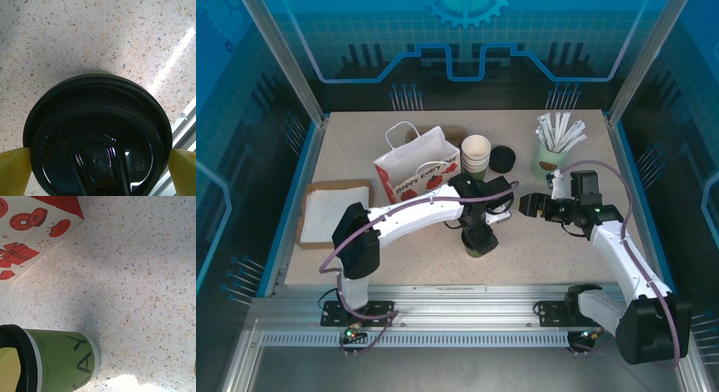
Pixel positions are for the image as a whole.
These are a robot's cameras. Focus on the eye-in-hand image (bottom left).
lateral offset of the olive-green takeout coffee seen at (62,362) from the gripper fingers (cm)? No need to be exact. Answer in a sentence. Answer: Measured left/right from the fingertips, the olive-green takeout coffee seen at (62,362) sits 4 cm left.
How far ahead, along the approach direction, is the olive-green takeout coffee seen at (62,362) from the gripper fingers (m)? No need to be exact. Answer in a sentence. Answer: The fingertips would come level with the olive-green takeout coffee seen at (62,362) after a forward move of 0.09 m.
